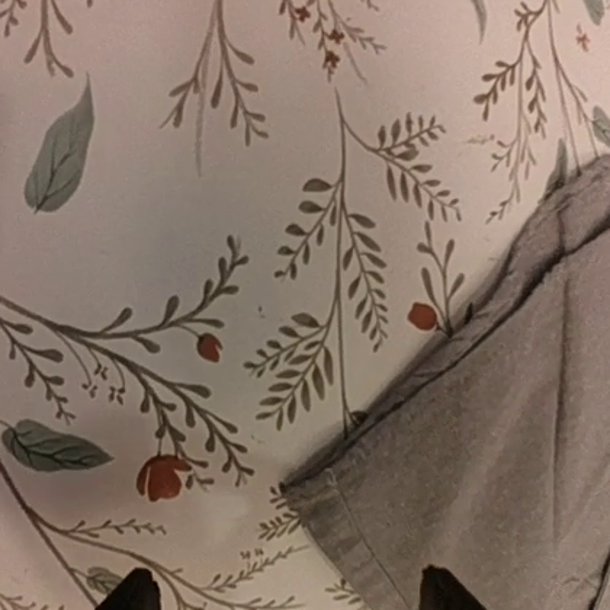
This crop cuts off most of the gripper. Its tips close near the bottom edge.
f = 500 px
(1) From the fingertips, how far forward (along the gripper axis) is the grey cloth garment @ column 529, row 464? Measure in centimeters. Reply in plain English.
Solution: Along where the gripper points, the separation between its tips and the grey cloth garment @ column 529, row 464 is 7.5 centimeters.
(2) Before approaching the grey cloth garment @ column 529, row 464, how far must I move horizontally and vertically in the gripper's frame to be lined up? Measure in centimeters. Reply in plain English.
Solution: To line the gripper up with the grey cloth garment @ column 529, row 464 in its own frame, it should move 9.4 centimeters right and 3.1 centimeters down.
